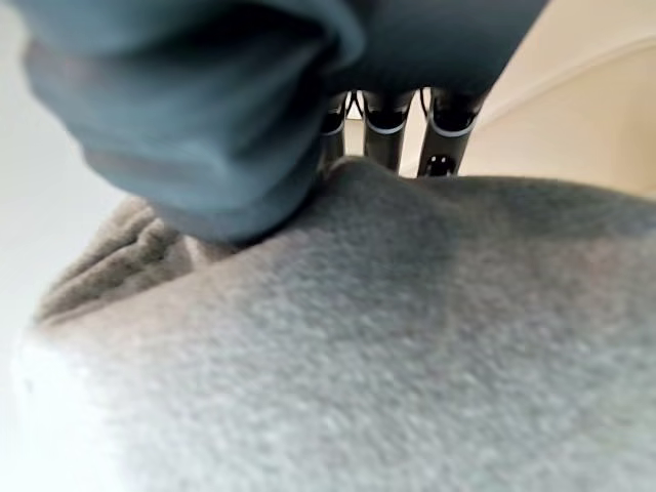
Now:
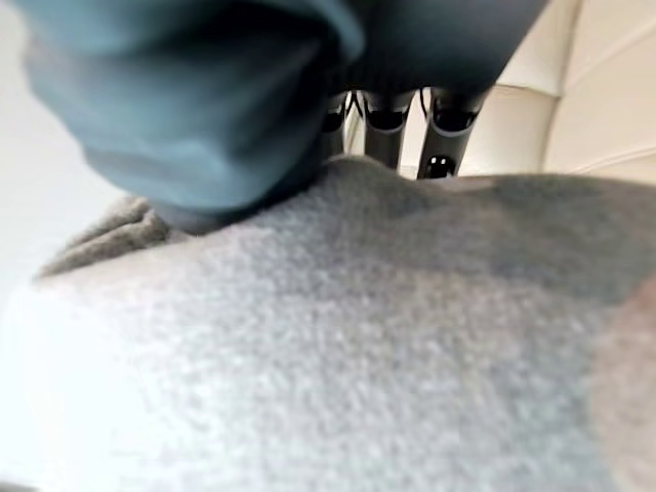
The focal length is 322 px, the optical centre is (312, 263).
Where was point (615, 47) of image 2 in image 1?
hidden
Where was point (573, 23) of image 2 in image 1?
hidden
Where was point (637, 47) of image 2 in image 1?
hidden
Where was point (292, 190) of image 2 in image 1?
on the gripper
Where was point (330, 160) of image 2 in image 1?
on the gripper
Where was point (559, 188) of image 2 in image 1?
on the gripper
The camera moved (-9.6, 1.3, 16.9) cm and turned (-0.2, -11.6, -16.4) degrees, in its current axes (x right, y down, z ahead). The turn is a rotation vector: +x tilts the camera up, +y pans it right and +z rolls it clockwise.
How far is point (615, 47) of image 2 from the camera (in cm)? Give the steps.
Match in image 1: hidden, so can't triangulate
Depth by eye ≈ 49.8 cm
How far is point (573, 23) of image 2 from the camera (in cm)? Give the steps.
Match in image 1: hidden, so can't triangulate
Depth by eye ≈ 58.7 cm
